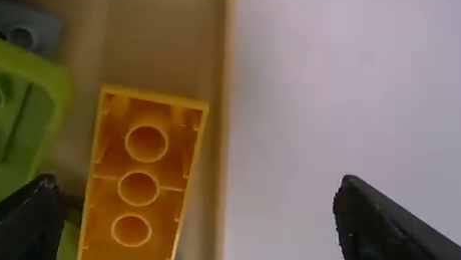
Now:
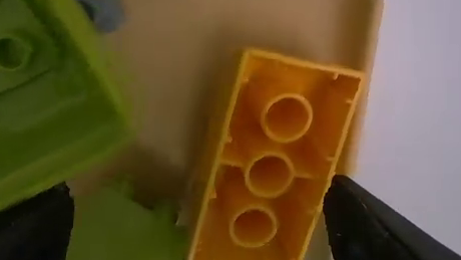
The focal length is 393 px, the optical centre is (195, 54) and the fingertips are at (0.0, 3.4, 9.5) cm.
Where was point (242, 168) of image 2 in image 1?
[115, 183]
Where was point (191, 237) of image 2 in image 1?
[79, 237]
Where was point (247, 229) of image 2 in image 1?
[126, 232]
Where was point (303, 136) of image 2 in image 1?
[162, 157]
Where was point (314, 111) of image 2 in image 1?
[169, 137]
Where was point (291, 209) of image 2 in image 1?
[163, 216]
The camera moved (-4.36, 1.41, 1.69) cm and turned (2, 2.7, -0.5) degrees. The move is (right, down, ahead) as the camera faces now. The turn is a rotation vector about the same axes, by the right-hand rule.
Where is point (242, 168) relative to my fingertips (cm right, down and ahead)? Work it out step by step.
In image 1: (115, 183)
Lens distortion: small
Without the rotation = (115, 183) rotated by (-2, -2.7, 0.5) degrees = (93, 199)
Disparity in x = 93 − 242 = -149 px
Pixels from centre = 93 − 195 = -102 px
Depth = (focal length × move right − pixels from centre × move ahead) / disparity = (393 × (-4.36) − (-102) × 1.69) / (-149) = (-1713.48 − (-172.38)) / (-149) = -1541.1 / (-149) = 10.3 cm
Right of the camera = (x − centre x) × depth / focal length = (242 − 195) × 10.3 / 393 = 1.2 cm
Down from the camera = (y − centre y) × depth / focal length = (168 − 54) × 10.3 / 393 = 3.0 cm
From the fingertips = (right, down, depth) − fingertips = (1.2, 3.0, 10.3) − (0.0, 3.4, 9.5) = (1.2, -0.4, 0.8) cm
Would closing now pinch that exact spot? maybe
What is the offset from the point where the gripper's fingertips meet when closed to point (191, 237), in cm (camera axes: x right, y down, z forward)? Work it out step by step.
In image 1: (79, 237)
Lens distortion: small
Without the rotation = (79, 237) rotated by (-2, -2.7, 0.5) degrees = (55, 256)
Disparity in x = 55 − 191 = -136 px
Pixels from centre = 55 − 195 = -140 px
Depth = (focal length × move right − pixels from centre × move ahead) / disparity = (393 × (-4.36) − (-140) × 1.69) / (-136) = (-1713.48 − (-236.6)) / (-136) = -1476.88 / (-136) = 10.9 cm
Right of the camera = (x − centre x) × depth / focal length = (191 − 195) × 10.9 / 393 = -0.1 cm
Down from the camera = (y − centre y) × depth / focal length = (237 − 54) × 10.9 / 393 = 5.1 cm
From the fingertips = (right, down, depth) − fingertips = (-0.1, 5.1, 10.9) − (0.0, 3.4, 9.5) = (-0.1, 1.7, 1.4) cm
Would closing now pinch that exact spot? no
